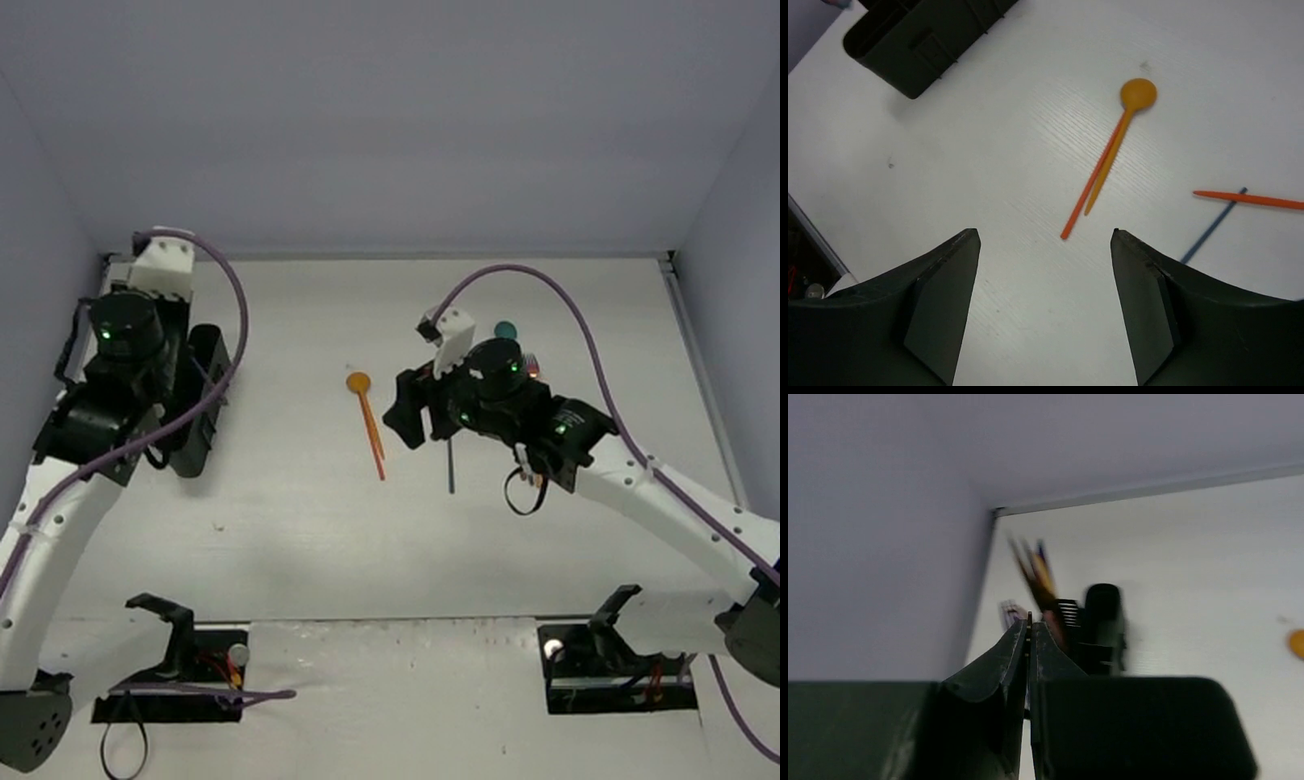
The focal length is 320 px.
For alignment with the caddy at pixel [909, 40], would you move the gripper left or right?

Left.

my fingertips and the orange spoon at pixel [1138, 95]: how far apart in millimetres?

276 mm.

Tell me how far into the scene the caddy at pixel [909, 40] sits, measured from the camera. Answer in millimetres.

377 mm.

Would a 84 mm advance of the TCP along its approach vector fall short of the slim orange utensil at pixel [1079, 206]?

Yes.

